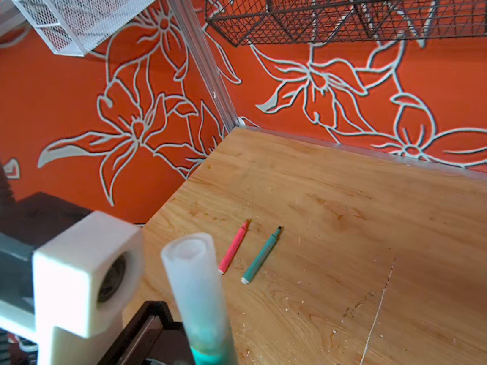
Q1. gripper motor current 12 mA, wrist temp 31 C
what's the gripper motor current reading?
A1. The gripper motor current is 12 mA.

Q2. Grasp planning: width of the object @ (195, 285)? In m, please. Digits only.
A2. 0.015

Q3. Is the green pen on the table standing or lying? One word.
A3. Lying

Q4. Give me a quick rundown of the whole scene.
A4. A wooden tabletop sits in a corner against bright orange-red walls with white flower line art. Two pens, one red-pink and one green, lie near each other on the wood, and wire baskets show along the top. Part of the gripper hardware fills the lower left.

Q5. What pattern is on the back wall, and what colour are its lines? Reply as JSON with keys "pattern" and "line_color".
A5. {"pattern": "floral", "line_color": "white"}

